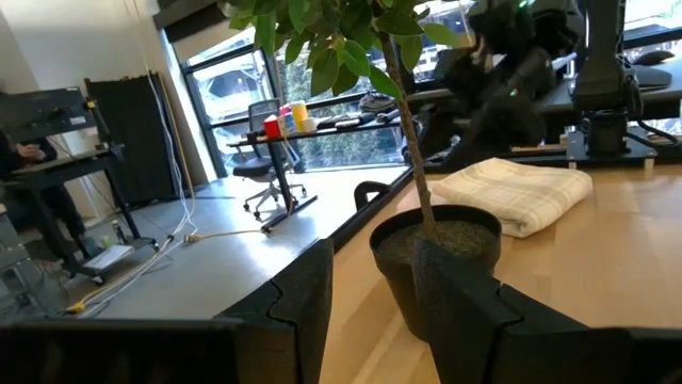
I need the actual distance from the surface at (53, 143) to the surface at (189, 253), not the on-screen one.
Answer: About 1.4 m
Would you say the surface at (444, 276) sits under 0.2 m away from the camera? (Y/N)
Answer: Y
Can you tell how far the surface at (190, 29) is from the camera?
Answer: About 4.2 m
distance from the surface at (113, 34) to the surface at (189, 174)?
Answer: About 1.8 m
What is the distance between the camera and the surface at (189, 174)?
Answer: About 4.6 m
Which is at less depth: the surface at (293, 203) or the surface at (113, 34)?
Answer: The surface at (293, 203)
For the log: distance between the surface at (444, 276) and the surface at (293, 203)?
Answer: About 3.3 m
